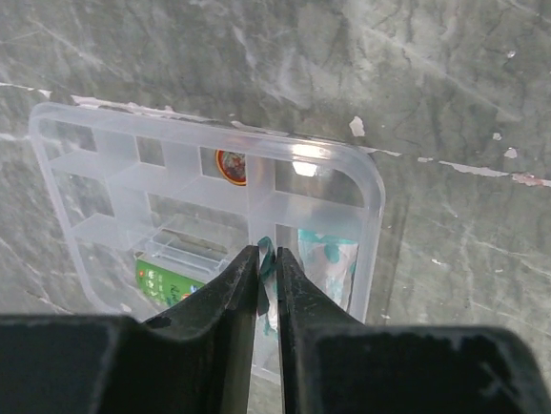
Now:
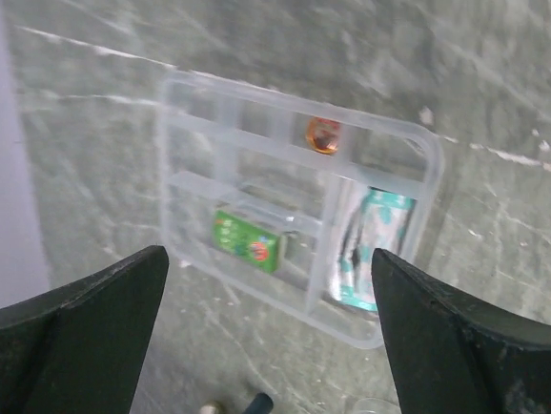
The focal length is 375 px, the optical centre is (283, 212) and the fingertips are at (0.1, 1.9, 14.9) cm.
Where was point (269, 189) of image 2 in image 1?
[191, 230]
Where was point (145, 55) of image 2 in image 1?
[13, 82]
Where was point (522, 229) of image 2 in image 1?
[495, 254]
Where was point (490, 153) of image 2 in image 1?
[443, 166]
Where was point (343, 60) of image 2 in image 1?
[241, 65]
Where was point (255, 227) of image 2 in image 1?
[183, 276]
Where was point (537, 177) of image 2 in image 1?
[505, 192]
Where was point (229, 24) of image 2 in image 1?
[94, 32]
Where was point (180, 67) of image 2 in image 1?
[54, 93]
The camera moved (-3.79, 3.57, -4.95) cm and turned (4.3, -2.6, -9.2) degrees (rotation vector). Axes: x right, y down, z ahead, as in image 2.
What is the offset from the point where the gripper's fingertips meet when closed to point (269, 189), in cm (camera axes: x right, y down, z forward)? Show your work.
Same point in image 1: (191, 230)
Lens distortion: small
Corrected for the turn = (191, 230) rotated by (-4.3, 2.6, 9.2) degrees = (204, 244)
Disparity in x = 204 - 269 = -65 px
Pixels from centre = 204 - 283 = -79 px
Depth = (focal length * move right - pixels from centre * move ahead) / disparity = (375 * (-3.79) - (-79) * (-4.95)) / (-65) = (-1421.25 - 391.05) / (-65) = -1812.3 / (-65) = 27.9 cm
Right of the camera = (x - centre x) * depth / focal length = (269 - 283) * 27.9 / 375 = -1.0 cm
Down from the camera = (y - centre y) * depth / focal length = (189 - 212) * 27.9 / 375 = -1.7 cm
Offset = (right, down, depth) - fingertips = (-1.0, -1.7, 27.9) - (0.1, 1.9, 14.9) = (-1.1, -3.6, 13.0) cm
Between the fingers? no
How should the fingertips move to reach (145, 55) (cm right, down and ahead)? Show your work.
Same point in image 1: (13, 82)
Lens distortion: small
Corrected for the turn = (13, 82) rotated by (-4.3, 2.6, 9.2) degrees = (65, 78)
Disparity in x = 65 - 145 = -80 px
Pixels from centre = 65 - 283 = -218 px
Depth = (focal length * move right - pixels from centre * move ahead) / disparity = (375 * (-3.79) - (-218) * (-4.95)) / (-80) = (-1421.25 - 1079.1) / (-80) = -2500.35 / (-80) = 31.3 cm
Right of the camera ≈ -11.6 cm
Down from the camera ≈ -13.2 cm
Offset = (right, down, depth) - fingertips = (-11.6, -13.2, 31.3) - (0.1, 1.9, 14.9) = (-11.7, -15.1, 16.4) cm
Between the fingers? no
